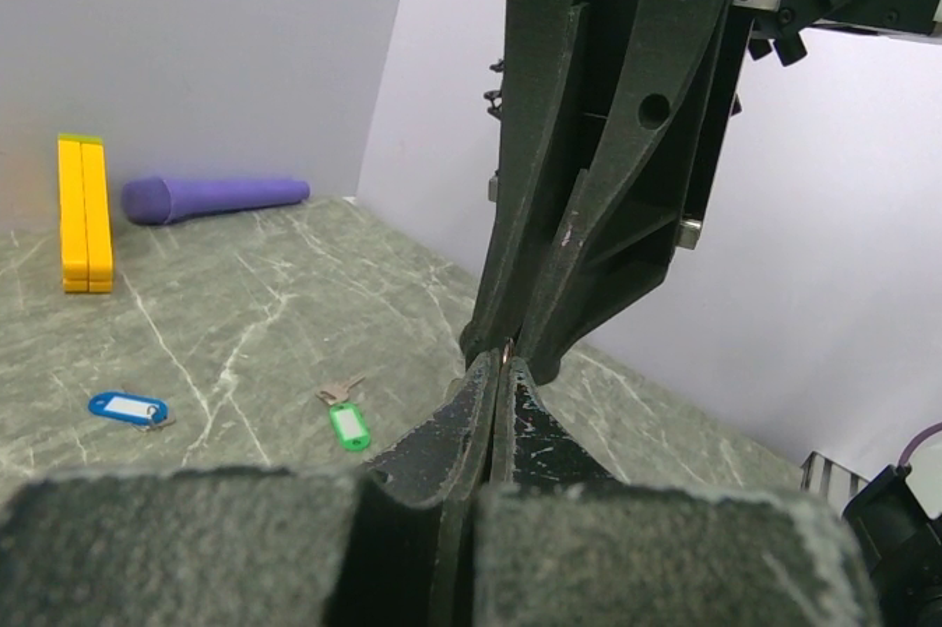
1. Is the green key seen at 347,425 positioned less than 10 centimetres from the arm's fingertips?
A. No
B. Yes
A
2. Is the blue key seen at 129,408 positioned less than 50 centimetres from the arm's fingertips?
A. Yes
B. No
A
